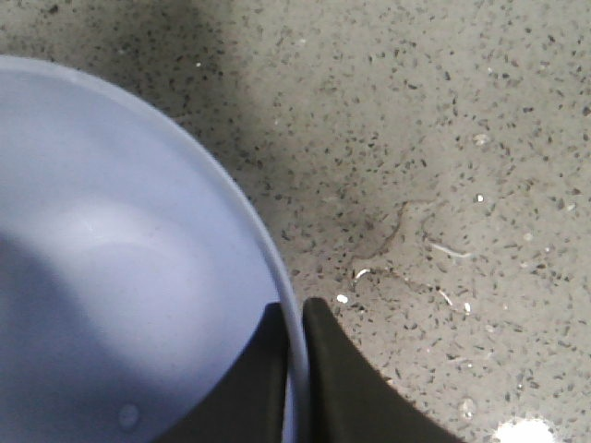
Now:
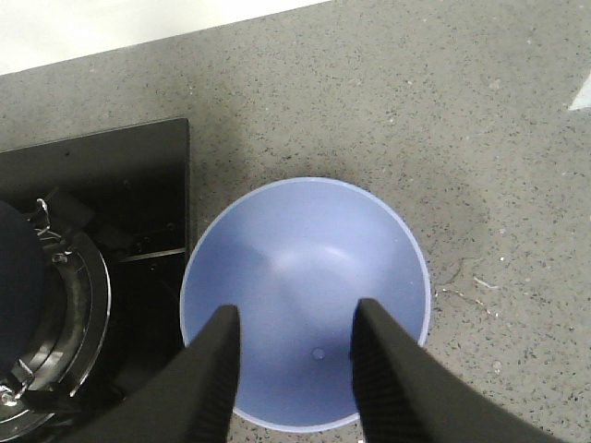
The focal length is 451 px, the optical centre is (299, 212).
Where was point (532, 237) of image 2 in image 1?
[540, 148]
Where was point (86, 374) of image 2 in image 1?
out of view
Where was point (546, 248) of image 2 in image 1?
[566, 170]
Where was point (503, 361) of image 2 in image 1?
[479, 397]
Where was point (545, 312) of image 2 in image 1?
[559, 299]
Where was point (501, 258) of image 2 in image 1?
[479, 197]
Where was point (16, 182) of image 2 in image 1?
out of view
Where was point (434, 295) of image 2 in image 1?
[351, 281]
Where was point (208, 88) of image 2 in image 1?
out of view
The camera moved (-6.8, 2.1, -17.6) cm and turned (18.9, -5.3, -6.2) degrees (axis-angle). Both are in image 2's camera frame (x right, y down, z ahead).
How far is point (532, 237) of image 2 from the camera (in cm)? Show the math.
Same point in image 1: (540, 148)
Lens distortion: small
Corrected for the turn = (540, 148) rotated by (-18.9, 5.3, 6.2) degrees = (599, 330)
Parallax in y = 330 − 237 = 93 px
Pixels from centre = 330 − 212 = 118 px
Depth = (focal length × move down − pixels from centre × move ahead) / parallax = (451 × 2.1 − 118 × (-17.6)) / 93 = (947.1 − (-2076.8)) / 93 = 3023.9 / 93 = 32.5 cm
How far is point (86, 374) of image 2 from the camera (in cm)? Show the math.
Same point in image 1: out of view, so can't triangulate
Estimated depth ≈ 33.7 cm
